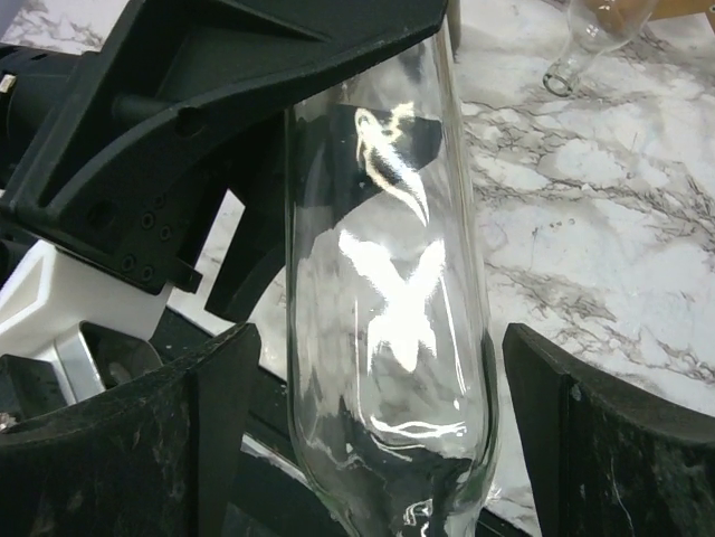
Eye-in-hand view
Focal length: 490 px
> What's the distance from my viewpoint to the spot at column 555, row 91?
Around 19in.
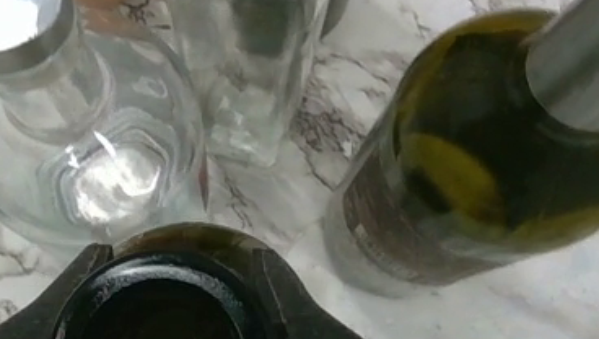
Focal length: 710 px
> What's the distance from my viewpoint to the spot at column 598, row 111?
Around 6in.
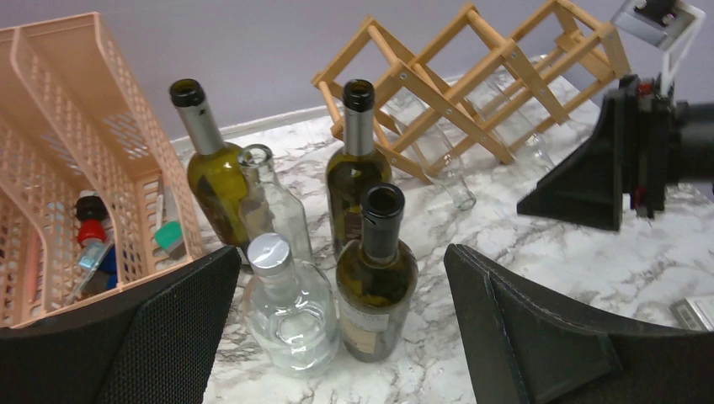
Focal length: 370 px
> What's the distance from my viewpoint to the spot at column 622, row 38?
Around 28in.
